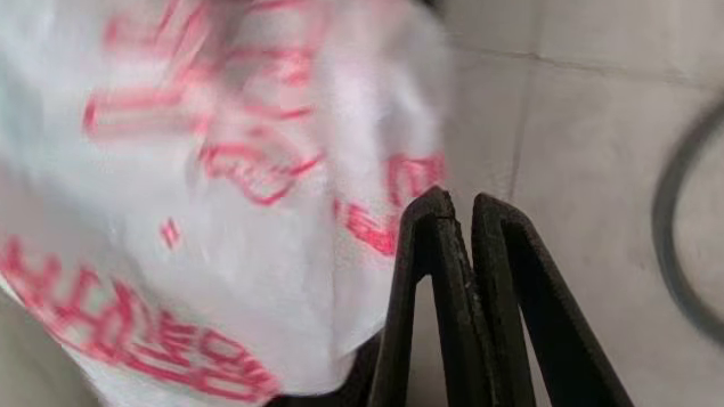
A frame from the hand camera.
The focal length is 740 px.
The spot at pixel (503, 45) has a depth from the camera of 52.0 cm.
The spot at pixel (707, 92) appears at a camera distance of 49.0 cm.
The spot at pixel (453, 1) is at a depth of 51.9 cm.
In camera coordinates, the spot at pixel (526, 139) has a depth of 54.5 cm.
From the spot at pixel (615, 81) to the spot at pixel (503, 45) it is 8.2 cm.
